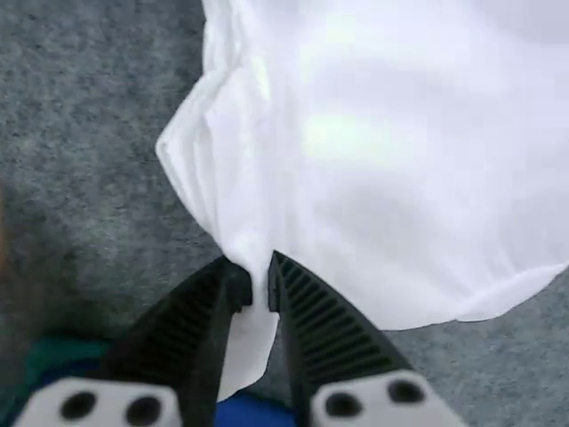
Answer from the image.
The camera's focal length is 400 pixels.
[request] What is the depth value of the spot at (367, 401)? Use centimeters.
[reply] 7.4 cm
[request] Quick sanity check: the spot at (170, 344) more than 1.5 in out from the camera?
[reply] Yes
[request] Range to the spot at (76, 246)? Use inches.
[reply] 6.4 in
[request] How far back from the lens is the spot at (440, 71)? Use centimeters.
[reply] 15.1 cm
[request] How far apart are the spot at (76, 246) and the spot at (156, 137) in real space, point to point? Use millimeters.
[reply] 57 mm
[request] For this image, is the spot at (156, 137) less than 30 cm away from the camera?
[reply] Yes
